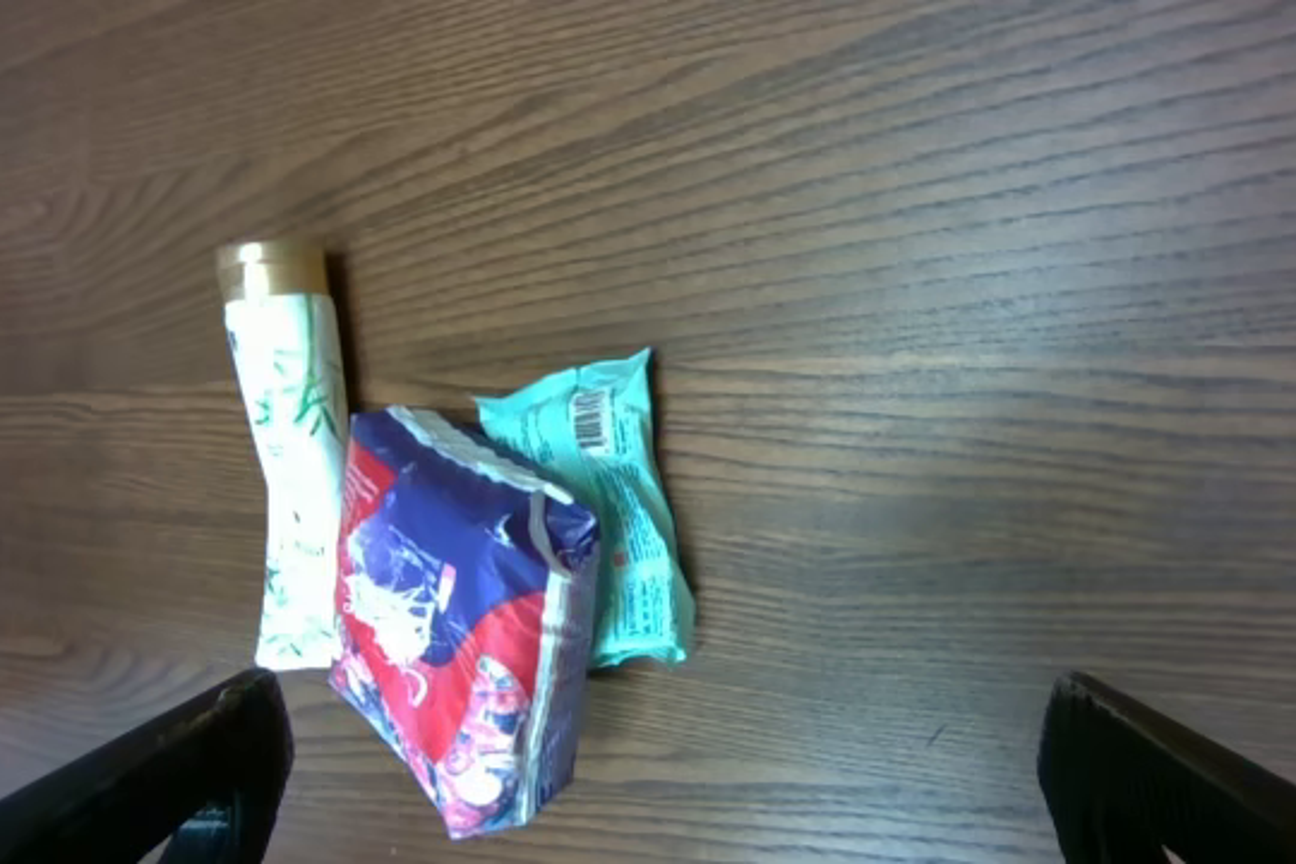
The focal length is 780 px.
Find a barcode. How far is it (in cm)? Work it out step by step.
Location: (589, 404)
Opposite edges: (591, 392), (591, 452)
Size in the image = 452 − 392 = 60 px
Physical size ≈ 2.4 cm
Distance = focal length × physical size / size in the image = 780 × 2.4 / 60 = 31.2 cm
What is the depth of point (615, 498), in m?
0.307
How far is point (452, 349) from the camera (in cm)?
36.6
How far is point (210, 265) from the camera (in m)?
0.429
